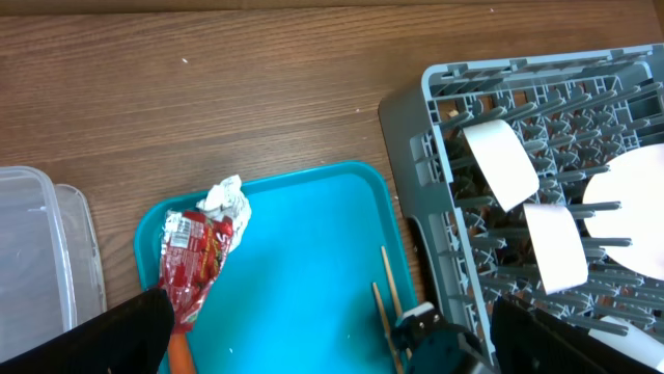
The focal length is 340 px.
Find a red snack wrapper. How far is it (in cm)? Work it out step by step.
Position in the image: (197, 239)
Endpoints: (181, 332), (201, 213)
Size in pixels = √((201 − 181)² + (332 − 213)²) = 121 px
Physical size ≈ 12.4 cm
Depth = focal length × physical size / size in pixels = 340 × 12.4 / 121 = 34.8 cm
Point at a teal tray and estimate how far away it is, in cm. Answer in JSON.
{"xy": [288, 320], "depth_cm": 40.0}
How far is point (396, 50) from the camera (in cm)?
50.5
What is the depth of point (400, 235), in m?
0.459
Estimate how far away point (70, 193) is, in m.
0.330
